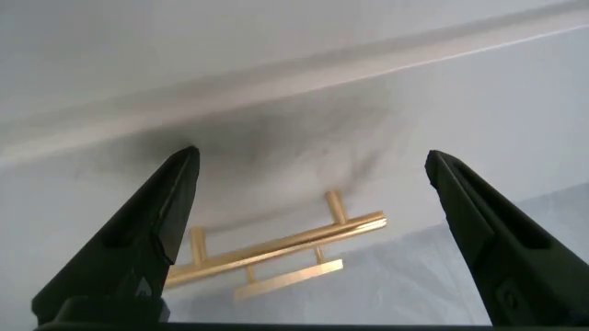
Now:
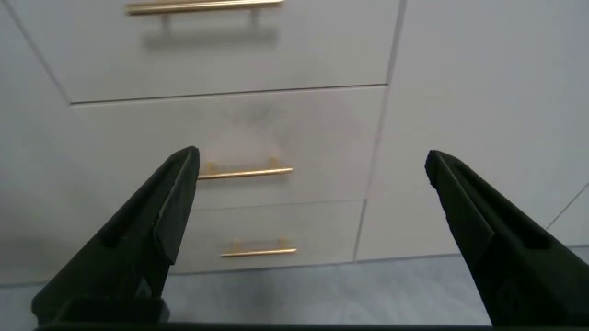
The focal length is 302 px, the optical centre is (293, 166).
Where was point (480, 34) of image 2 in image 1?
out of view
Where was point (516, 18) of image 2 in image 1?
out of view
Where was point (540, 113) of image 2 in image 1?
out of view
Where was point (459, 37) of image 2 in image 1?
out of view
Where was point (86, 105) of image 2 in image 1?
out of view
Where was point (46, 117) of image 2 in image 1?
out of view
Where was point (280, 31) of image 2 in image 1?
out of view
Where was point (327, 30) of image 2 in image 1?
out of view
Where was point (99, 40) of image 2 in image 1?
out of view
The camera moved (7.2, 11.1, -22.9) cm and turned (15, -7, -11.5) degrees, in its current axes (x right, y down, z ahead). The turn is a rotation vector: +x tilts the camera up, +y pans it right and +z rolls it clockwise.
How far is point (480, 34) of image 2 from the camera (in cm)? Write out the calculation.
In image 1: out of view, so can't triangulate
Estimated depth ≈ 34.8 cm
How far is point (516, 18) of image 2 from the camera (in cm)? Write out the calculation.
In image 1: out of view, so can't triangulate
Estimated depth ≈ 33.6 cm
